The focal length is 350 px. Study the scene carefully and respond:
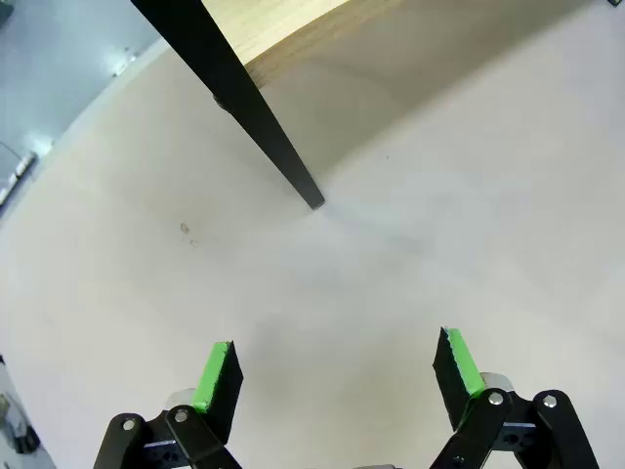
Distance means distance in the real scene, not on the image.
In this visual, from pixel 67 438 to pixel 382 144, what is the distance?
404mm

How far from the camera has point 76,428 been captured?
0.26 m

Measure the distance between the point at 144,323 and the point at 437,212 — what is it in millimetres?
243

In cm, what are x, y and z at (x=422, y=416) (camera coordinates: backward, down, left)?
(-23.3, 12.1, -7.6)

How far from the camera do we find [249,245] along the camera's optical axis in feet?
0.83

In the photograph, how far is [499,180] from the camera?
0.25m

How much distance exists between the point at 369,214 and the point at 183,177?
5.87 inches

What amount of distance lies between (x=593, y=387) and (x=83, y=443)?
0.47 m

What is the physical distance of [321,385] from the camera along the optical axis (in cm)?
24.1

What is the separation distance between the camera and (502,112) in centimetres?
25.2

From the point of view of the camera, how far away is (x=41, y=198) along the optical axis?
0.28 m

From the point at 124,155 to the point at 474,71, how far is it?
1.026 feet

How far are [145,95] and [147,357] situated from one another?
9.09 inches

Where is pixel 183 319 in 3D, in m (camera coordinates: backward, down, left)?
(-0.253, 0.051, 0.105)

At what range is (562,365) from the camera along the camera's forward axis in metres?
0.23

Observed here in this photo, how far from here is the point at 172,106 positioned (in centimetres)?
27.0

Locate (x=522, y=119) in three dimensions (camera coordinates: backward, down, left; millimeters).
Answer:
(-250, -113, -172)

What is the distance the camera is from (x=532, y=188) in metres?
0.24
